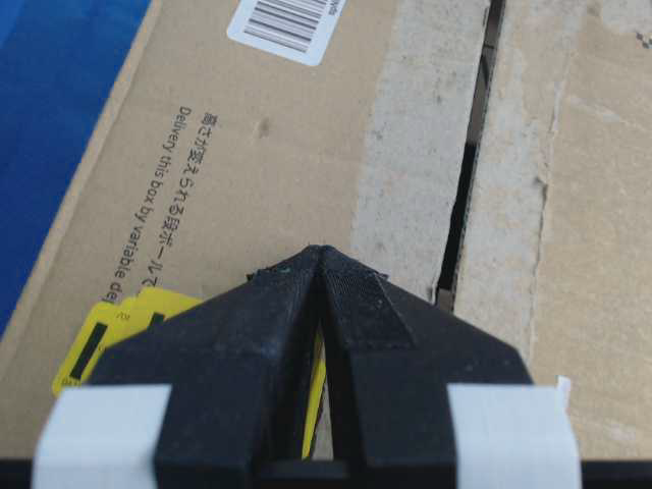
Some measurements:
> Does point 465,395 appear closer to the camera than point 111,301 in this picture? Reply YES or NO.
YES
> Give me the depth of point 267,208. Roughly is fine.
184 mm
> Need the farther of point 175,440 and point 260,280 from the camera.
point 260,280
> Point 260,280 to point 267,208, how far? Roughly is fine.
65 mm
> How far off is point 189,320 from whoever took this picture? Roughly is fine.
92 mm
